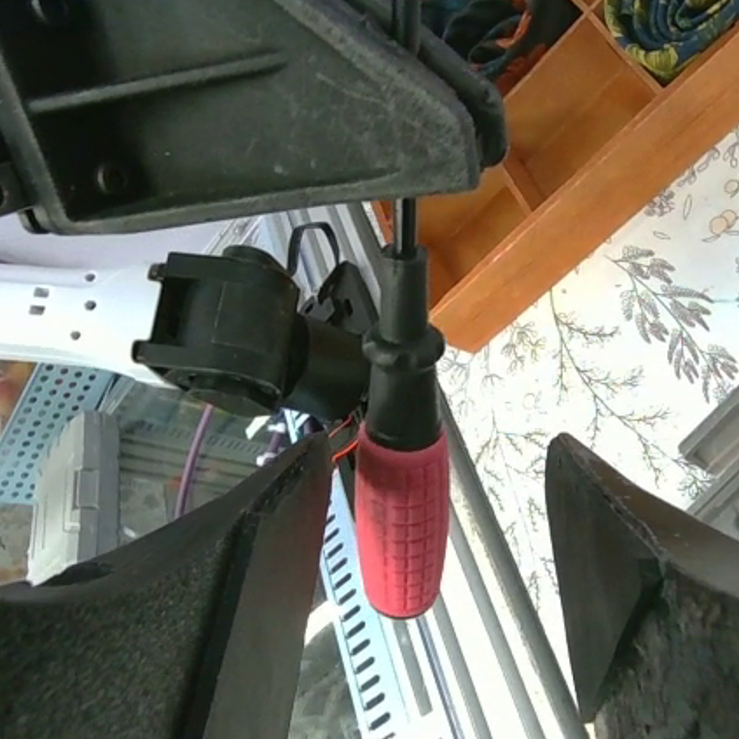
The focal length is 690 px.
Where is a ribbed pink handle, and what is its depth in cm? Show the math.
Position in the image: (400, 486)
Edge pixels: (356, 522), (447, 525)
Size in pixels = √((447 - 356)² + (525 - 522)²) = 91 px
True size ≈ 1.8 cm
Distance = focal length × true size / size in pixels = 690 × 1.8 / 91 = 13.6 cm
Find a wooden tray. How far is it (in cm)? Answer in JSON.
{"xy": [582, 114], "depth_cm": 40.5}
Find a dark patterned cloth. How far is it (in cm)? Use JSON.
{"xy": [497, 9], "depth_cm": 40.6}
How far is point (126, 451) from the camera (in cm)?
73.9
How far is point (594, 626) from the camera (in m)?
0.104
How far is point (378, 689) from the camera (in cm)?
39.5
